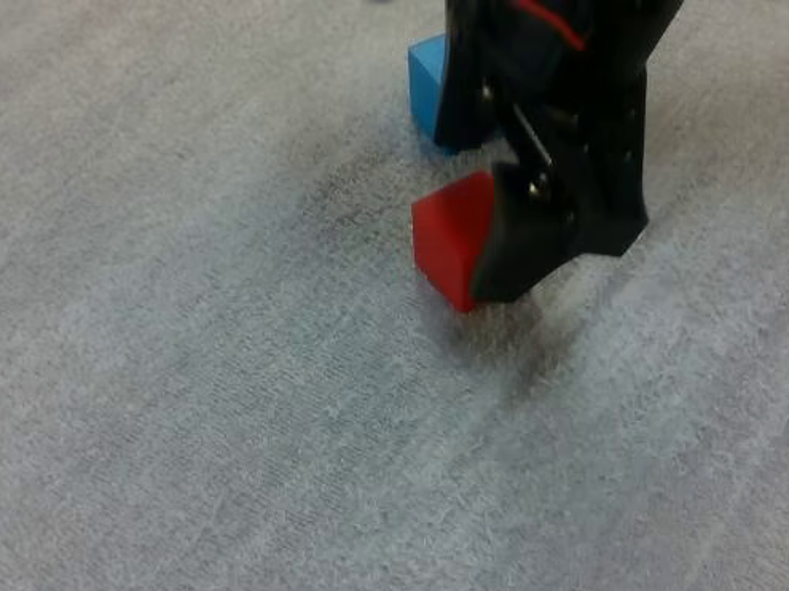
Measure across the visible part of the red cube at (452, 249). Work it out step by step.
Real size ≈ 5.2 cm
Edge pixels: (452, 183), (452, 306)
Size in pixels = 306 - 183 = 123 px
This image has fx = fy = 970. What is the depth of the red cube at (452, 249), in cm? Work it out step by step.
Distance from the camera = focal length × real size / size in pixels = 970 × 5.2 / 123 = 41.0 cm
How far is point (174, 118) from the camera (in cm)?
49.7
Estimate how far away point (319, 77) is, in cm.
51.5
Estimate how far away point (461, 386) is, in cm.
40.9
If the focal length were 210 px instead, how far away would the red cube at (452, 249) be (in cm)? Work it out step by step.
Distance from the camera = focal length × real size / size in pixels = 210 × 5.2 / 123 = 8.9 cm
